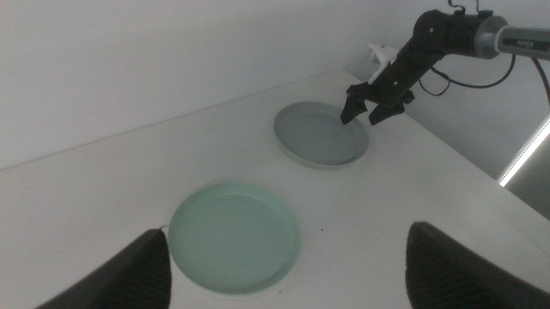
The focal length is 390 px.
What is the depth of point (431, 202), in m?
0.659
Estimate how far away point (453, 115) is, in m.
0.890
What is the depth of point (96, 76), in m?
0.595
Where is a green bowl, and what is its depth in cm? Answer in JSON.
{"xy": [234, 236], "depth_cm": 56.3}
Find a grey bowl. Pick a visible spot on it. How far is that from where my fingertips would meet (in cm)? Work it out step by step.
Where the fingertips would meet: at (291, 249), depth: about 11.9 cm
Grey bowl: at (320, 136), depth: about 73.6 cm
Ahead = object depth - fingertip depth = 73.6 - 11.9 = 61.7 cm
Right of the fingertips: about 7.4 cm
Down from the fingertips: about -6.7 cm
Distance = sqrt(ahead^2 + right^2 + down^2) = sqrt(61.7^2 + 7.4^2 + (-6.7)^2) = 62.5 cm
